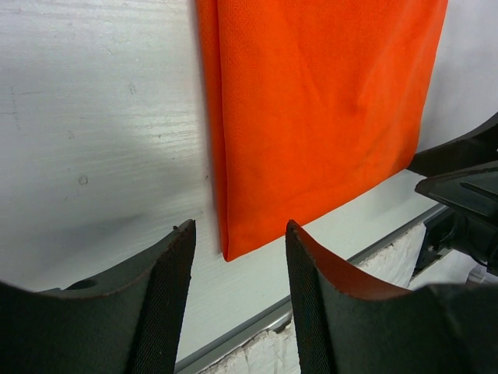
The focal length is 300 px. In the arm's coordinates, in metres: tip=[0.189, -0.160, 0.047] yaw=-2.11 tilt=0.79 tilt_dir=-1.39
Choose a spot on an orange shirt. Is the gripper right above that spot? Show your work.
Orange shirt: pixel (311, 117)
Where the gripper would land: (195, 210)
Gap right in the picture ≈ 0.083 m
Gap up in the picture ≈ 0.051 m
Picture right, in the arm's axes = (cos(yaw), sin(yaw)) = (cos(-2.11), sin(-2.11)) = (-0.513, -0.858)
Picture up, in the arm's axes = (-sin(yaw), cos(yaw)) = (0.858, -0.513)
Move = gap right · picture right + gap up · picture up = 0.083 · (-0.513, -0.858) + 0.051 · (0.858, -0.513) = (0.001, -0.097) m
Target = tip + move = (0.189, -0.160) + (0.001, -0.097) = (0.190, -0.257) m
Distance to move = √(0.001² + (-0.097)²) = 0.097 m
Lined up (within 0.02 m)? 0.097 ≥ 0.02, so no
